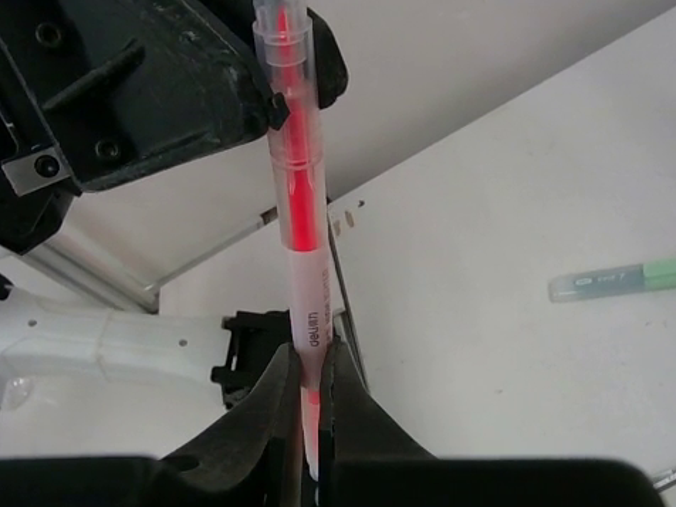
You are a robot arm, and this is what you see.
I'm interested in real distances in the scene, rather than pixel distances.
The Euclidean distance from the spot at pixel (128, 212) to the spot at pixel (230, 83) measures 70.4 cm.
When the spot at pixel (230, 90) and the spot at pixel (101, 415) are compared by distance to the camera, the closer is the spot at pixel (230, 90).
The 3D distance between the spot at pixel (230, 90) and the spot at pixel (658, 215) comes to 49.1 cm.
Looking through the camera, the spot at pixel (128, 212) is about 74.8 cm away.
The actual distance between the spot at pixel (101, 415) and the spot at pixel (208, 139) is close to 72.6 cm.
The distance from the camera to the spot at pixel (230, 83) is 9.5 cm.
